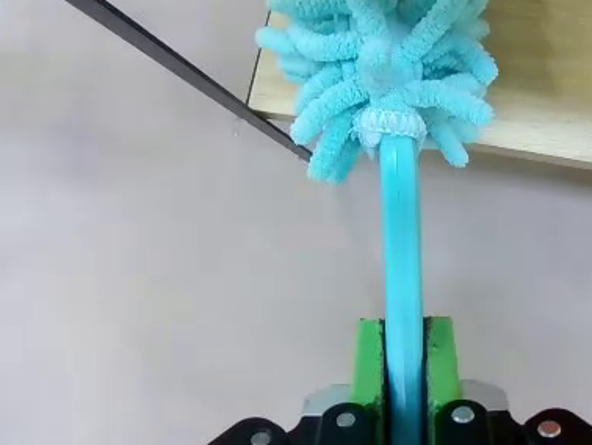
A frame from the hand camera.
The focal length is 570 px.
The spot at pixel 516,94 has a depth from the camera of 8.3 inches.
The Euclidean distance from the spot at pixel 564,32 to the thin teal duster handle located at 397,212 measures 5.4 inches.
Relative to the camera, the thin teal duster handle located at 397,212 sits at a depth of 5.2 inches.
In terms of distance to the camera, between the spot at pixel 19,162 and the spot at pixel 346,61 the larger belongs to the spot at pixel 19,162.
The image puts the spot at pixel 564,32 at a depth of 8.1 inches.
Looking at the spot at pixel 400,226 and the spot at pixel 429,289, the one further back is the spot at pixel 429,289.
